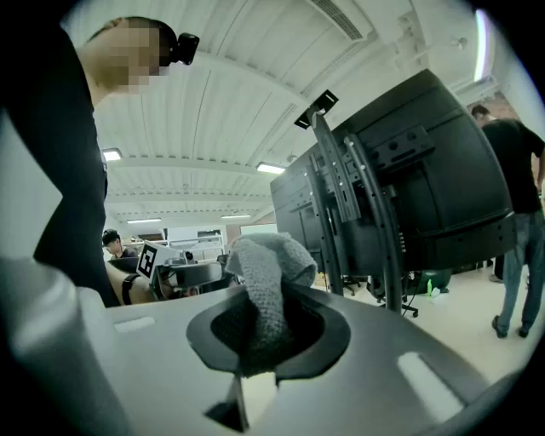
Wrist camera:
How far back from the lens is pixel (169, 186)?
2.65 metres.
From the camera, how far is pixel (380, 194)?
0.30 metres.
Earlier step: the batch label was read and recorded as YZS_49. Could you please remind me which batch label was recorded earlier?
YZS_49
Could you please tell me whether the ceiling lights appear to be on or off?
They are on.
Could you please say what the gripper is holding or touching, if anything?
The gripper appears to be holding a grey, fuzzy cloth.
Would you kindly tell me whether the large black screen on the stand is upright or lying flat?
The large black screen is upright on its stand.
Give me the difference in range between pixel (174, 140) and the grey cloth located at (265, 273), the first being farther.
1.44 metres.
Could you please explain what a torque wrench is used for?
A torque wrench is used to tighten bolts or nuts to a specific torque.
